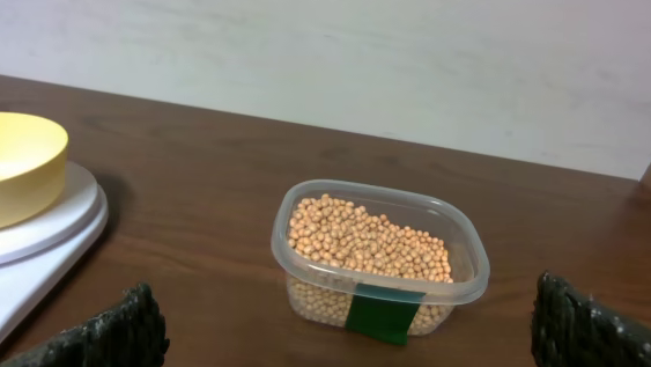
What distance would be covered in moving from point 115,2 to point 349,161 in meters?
0.40

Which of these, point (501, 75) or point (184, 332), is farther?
point (501, 75)

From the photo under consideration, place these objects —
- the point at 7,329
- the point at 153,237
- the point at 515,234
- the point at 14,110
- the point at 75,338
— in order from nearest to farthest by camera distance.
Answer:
the point at 75,338 < the point at 7,329 < the point at 153,237 < the point at 515,234 < the point at 14,110

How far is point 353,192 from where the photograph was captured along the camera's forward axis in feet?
1.09

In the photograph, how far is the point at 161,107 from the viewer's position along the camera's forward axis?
1.951ft

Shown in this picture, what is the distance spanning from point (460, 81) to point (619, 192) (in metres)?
0.32

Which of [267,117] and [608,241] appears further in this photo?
[267,117]

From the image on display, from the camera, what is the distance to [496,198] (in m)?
0.51

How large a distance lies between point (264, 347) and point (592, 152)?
63.3 centimetres

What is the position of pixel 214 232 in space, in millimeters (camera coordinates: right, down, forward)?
(-106, 47, 364)

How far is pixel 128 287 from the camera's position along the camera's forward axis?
296 millimetres

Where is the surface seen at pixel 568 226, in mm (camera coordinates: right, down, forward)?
(317, 56, 475)

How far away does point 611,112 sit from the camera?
584 millimetres

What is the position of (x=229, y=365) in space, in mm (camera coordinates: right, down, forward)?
(-65, 123, 254)

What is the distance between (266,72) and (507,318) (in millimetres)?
458

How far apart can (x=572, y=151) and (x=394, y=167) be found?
331mm

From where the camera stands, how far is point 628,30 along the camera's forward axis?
0.53 m

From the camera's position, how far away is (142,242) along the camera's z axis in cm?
34.1

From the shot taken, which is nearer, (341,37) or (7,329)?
(7,329)

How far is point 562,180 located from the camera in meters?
0.59

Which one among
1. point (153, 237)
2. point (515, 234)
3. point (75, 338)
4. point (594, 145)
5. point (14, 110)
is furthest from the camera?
point (594, 145)

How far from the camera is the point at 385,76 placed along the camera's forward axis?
572 mm

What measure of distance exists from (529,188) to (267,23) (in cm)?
45.2
